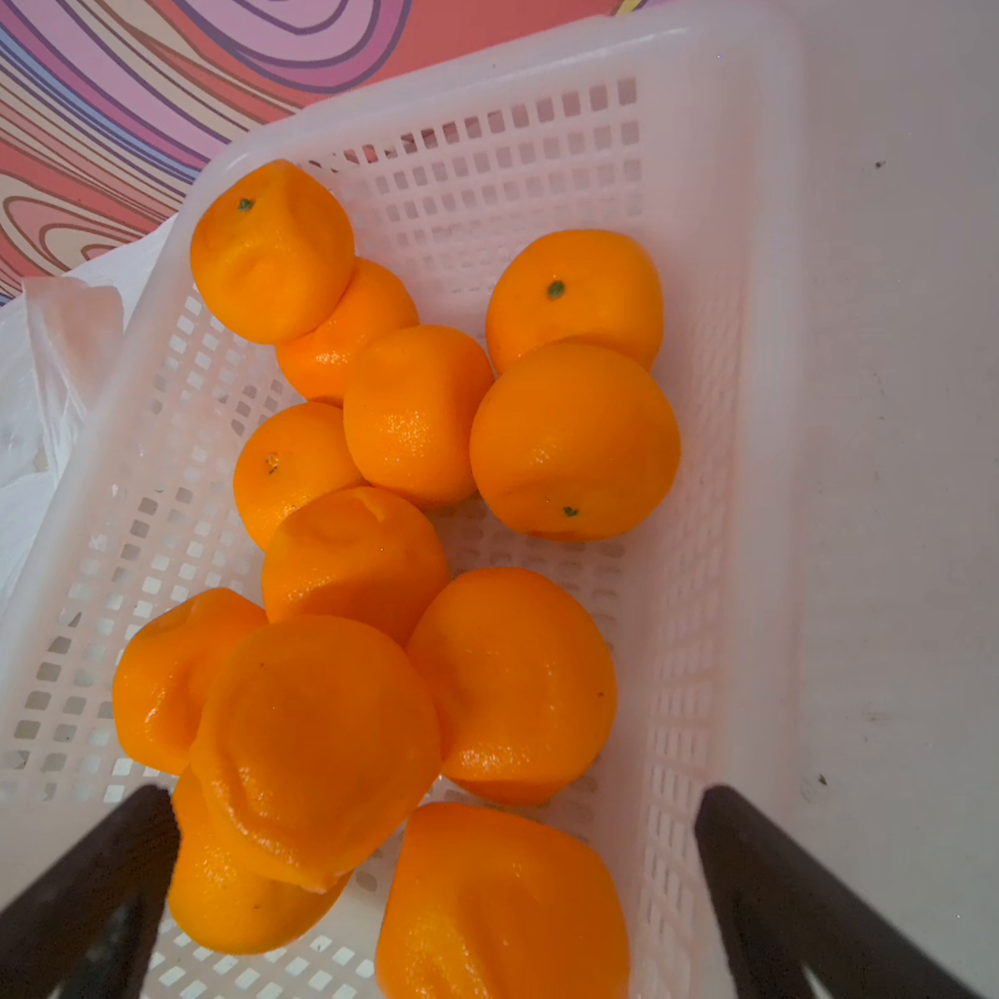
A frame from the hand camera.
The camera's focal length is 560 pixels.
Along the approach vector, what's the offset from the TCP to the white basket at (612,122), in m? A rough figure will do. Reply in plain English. The fingertips would draw level with the white basket after a forward move of 0.20 m.
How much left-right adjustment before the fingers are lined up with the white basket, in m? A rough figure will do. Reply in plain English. Centering the tool tip on the white basket calls for a sideways translation of 0.07 m to the right.
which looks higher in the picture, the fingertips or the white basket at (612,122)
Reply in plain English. The white basket at (612,122) is higher in the picture.
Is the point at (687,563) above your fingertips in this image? Yes.
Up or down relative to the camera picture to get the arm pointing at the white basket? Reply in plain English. In this camera frame, the fingers aim at the white basket once they move up.
